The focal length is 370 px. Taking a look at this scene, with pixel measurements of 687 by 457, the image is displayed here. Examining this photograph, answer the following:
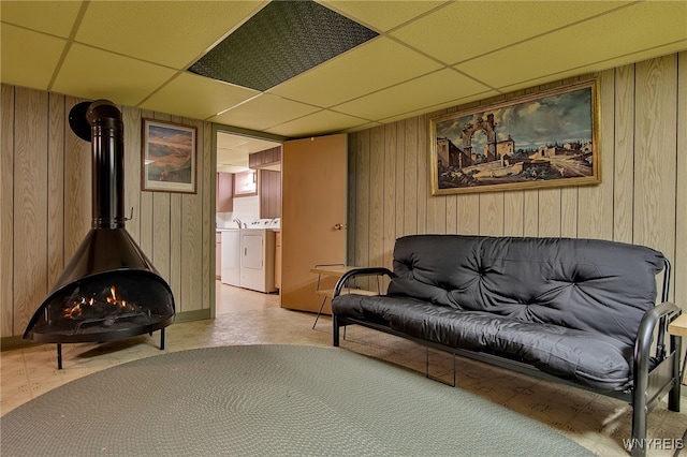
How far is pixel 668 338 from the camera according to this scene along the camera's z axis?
7.18 feet

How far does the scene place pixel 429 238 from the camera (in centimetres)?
306

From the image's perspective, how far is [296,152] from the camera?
443 cm

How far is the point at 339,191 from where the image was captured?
4148 millimetres

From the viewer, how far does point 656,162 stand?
2281 millimetres

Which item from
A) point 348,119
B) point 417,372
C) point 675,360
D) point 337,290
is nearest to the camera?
point 675,360

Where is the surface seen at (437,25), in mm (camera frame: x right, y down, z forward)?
(500, -1082, 1984)

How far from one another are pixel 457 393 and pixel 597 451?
70 cm

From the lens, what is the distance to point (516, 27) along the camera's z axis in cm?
198

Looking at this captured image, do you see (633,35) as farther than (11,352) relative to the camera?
No

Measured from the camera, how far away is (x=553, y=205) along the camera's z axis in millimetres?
2721

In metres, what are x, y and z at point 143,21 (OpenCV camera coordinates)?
(-1.04, -1.08, 1.94)

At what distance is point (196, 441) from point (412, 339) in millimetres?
1325

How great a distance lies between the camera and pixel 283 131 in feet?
13.9

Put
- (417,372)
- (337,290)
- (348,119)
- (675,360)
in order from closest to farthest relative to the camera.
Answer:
(675,360), (417,372), (337,290), (348,119)

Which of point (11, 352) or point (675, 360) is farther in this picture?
point (11, 352)

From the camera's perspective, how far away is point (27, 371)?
96.3 inches

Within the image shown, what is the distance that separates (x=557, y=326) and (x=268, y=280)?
13.9 ft

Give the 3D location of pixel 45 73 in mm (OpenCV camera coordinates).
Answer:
(-2079, -1083, 2604)

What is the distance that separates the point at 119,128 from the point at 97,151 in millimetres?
247

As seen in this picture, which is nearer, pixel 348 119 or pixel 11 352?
pixel 11 352

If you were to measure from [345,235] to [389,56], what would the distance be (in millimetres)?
2142

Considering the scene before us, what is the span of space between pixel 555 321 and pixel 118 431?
230 centimetres
